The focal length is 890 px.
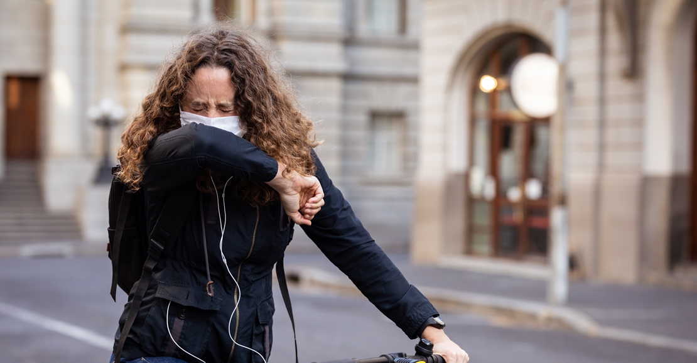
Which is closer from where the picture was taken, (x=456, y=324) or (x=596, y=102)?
(x=456, y=324)

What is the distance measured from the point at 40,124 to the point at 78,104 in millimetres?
1734

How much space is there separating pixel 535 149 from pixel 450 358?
41.2ft

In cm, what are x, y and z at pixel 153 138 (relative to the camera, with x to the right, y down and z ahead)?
(-53, -12, 243)

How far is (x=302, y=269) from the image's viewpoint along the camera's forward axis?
15641mm

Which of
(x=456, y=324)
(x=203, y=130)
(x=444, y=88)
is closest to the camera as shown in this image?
(x=203, y=130)

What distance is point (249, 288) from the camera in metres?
2.45

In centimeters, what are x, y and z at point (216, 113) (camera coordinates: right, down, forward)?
(-36, -18, 241)

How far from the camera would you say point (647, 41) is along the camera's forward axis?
12.7m

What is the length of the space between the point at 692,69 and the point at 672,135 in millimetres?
978

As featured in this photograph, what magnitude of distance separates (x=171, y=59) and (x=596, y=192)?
38.1ft

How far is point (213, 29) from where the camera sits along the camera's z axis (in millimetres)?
2529

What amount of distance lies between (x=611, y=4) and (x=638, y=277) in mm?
3986

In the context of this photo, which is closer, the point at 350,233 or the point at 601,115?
the point at 350,233

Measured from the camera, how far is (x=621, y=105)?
13086 mm

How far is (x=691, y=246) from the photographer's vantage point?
12758mm

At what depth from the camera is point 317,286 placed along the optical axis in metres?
14.5

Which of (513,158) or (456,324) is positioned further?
(513,158)

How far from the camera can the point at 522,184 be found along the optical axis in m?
14.9

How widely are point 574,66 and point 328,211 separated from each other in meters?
11.9

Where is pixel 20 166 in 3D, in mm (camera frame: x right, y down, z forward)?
(-9384, -440, 25406)

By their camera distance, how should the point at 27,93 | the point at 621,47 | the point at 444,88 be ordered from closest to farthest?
1. the point at 621,47
2. the point at 444,88
3. the point at 27,93

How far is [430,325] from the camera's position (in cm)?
255
